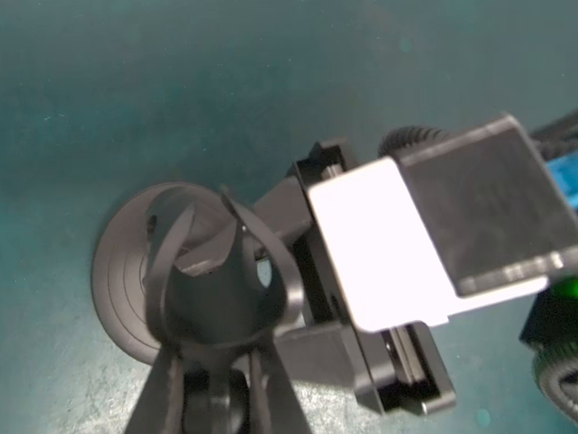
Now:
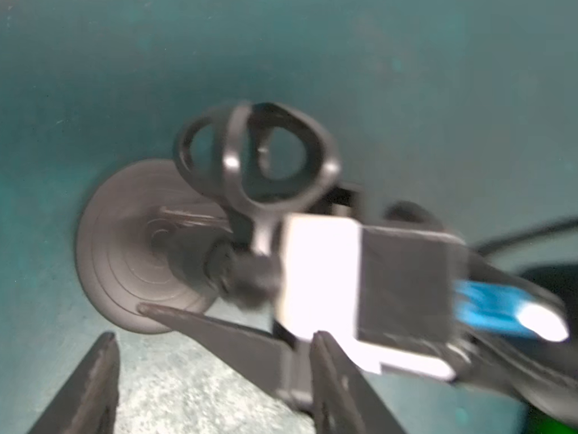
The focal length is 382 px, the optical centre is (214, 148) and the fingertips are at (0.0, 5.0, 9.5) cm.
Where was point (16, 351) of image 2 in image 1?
[21, 365]
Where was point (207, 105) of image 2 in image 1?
[202, 95]
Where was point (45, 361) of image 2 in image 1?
[52, 373]
